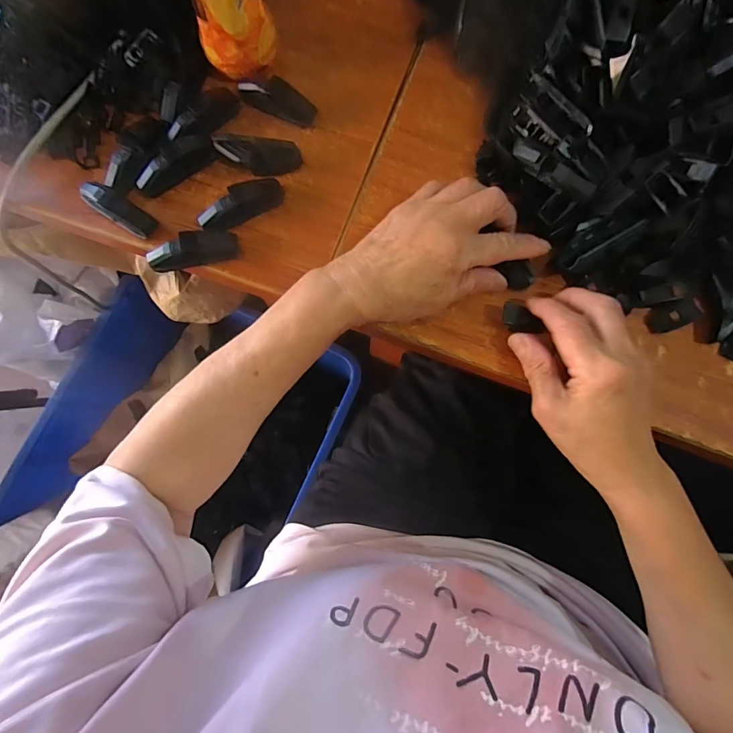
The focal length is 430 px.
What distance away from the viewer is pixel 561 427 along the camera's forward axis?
29.5 centimetres

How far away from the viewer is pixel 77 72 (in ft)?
1.275

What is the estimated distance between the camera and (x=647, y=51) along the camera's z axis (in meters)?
0.316

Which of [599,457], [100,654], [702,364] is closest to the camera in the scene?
[100,654]

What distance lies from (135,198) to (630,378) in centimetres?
41.8

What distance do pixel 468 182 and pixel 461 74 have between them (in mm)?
148

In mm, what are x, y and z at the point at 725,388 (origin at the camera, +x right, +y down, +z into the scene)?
(288, 18, 341)

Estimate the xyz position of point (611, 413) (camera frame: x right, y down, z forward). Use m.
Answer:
(0.159, 0.031, 0.278)

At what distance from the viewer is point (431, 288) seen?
309mm

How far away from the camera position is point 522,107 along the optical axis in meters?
0.350

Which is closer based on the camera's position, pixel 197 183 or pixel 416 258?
pixel 416 258

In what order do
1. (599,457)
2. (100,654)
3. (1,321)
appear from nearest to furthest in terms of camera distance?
(100,654)
(599,457)
(1,321)

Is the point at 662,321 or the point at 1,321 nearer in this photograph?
the point at 662,321

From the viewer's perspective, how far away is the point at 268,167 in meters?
0.368

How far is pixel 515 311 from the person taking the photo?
13.46 inches

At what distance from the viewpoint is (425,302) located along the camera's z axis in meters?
0.314

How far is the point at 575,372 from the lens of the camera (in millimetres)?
288

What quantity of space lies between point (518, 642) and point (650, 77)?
1.295 ft

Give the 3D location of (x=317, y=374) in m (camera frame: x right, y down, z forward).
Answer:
(-0.099, 0.016, 0.872)

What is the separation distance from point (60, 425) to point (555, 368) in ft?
2.384

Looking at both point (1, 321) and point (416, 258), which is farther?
point (1, 321)

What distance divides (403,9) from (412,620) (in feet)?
1.681

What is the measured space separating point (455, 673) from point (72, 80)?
55.3 centimetres
